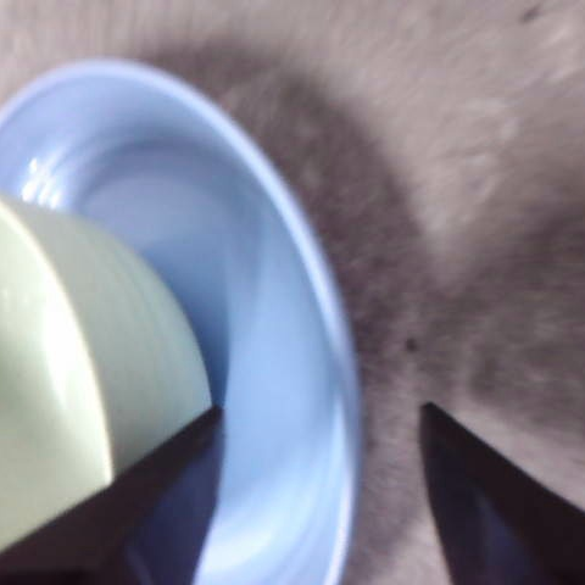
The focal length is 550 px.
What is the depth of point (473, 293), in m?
0.128
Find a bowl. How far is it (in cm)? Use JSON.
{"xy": [63, 366], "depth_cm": 20.6}
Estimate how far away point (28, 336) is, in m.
0.204
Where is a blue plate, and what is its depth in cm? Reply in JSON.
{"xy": [110, 143], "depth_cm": 18.5}
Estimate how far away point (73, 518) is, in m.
0.078
